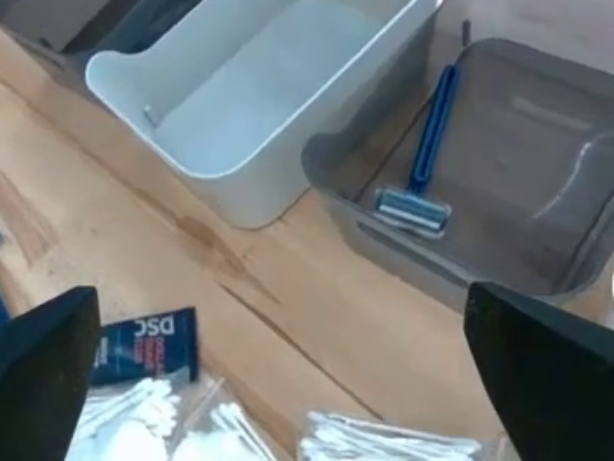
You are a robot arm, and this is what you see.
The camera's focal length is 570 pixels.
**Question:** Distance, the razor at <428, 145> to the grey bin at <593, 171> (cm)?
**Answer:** 9.1 centimeters.

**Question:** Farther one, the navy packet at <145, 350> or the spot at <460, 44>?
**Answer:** The spot at <460, 44>.

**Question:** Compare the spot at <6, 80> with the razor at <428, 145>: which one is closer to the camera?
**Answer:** The razor at <428, 145>.

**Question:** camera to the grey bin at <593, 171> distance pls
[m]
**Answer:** 0.336 meters.

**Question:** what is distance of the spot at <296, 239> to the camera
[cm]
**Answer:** 35.0 centimeters.

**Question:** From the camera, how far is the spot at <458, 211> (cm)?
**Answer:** 33.8 centimeters.

